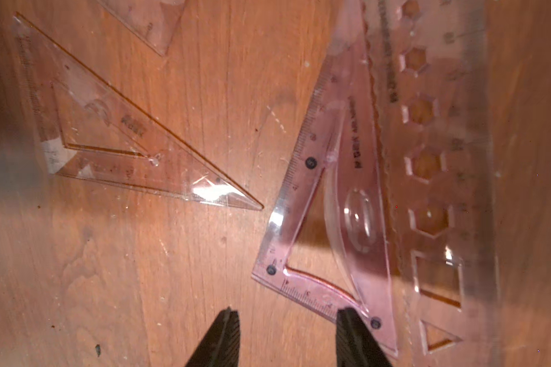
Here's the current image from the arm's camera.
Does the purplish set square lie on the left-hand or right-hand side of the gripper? right
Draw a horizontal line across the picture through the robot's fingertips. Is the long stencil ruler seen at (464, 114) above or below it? above
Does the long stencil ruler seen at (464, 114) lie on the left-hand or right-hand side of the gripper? right
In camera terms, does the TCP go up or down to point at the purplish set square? up
